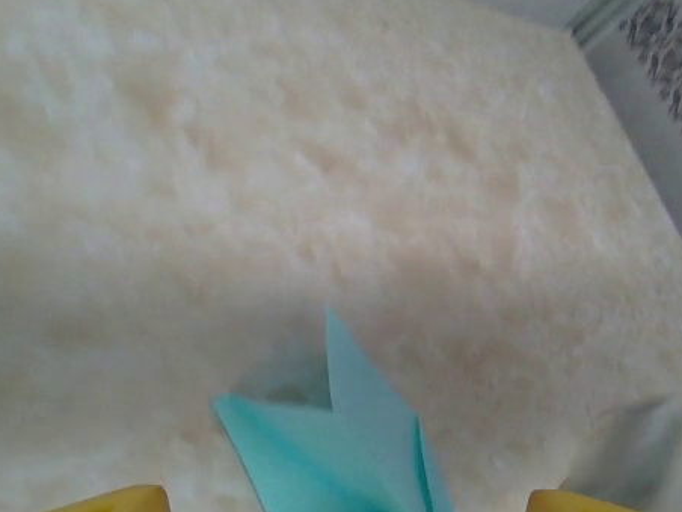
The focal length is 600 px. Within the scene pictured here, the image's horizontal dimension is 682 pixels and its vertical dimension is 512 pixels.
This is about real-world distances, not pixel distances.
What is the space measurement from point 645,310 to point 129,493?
59.7 cm

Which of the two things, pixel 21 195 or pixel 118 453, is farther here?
pixel 21 195

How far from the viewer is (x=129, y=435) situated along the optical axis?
27.5 centimetres

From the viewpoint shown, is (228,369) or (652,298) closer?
(228,369)

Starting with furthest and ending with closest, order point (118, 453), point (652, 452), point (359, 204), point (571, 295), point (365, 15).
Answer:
point (365, 15), point (571, 295), point (359, 204), point (118, 453), point (652, 452)

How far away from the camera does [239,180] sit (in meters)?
0.388

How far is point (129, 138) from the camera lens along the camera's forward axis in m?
0.360

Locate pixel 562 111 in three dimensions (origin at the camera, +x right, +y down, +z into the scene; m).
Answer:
(0.255, -0.167, 0.696)

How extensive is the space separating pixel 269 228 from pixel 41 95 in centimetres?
15.0

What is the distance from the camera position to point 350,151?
46.1 centimetres

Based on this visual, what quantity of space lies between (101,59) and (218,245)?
5.53 inches

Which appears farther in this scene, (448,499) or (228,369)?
(448,499)

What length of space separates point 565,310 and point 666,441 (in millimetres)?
368

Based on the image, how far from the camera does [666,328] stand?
0.586 meters

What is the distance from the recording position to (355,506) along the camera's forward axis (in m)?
0.311

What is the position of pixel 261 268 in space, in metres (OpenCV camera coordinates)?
(-0.048, 0.008, 0.364)

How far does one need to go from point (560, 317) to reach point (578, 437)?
4.11 inches

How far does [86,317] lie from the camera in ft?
0.960

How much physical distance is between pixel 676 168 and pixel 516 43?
0.267 meters

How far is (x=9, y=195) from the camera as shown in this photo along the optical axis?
0.996 ft

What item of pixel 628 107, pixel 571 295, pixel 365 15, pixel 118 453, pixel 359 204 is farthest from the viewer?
pixel 628 107

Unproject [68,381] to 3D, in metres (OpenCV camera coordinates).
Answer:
(-0.127, 0.059, 0.273)

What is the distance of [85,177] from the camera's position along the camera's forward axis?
33.1 cm
